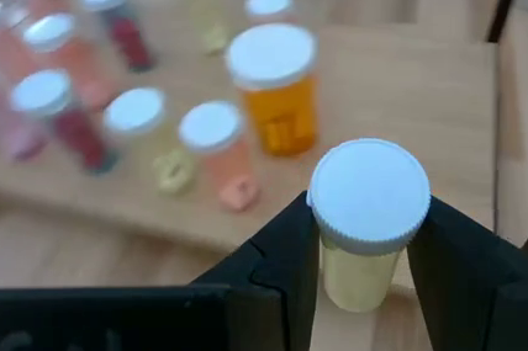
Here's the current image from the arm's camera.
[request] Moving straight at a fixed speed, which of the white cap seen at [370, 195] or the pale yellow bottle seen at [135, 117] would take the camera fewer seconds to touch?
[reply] the white cap
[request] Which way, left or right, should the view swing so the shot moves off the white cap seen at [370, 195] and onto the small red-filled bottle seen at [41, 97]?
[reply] left
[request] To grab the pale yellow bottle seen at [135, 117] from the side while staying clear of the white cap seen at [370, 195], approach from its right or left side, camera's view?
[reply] left
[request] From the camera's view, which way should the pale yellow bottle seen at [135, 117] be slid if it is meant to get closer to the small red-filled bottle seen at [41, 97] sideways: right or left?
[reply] left
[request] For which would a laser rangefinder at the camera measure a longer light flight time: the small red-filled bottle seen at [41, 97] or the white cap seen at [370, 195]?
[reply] the small red-filled bottle
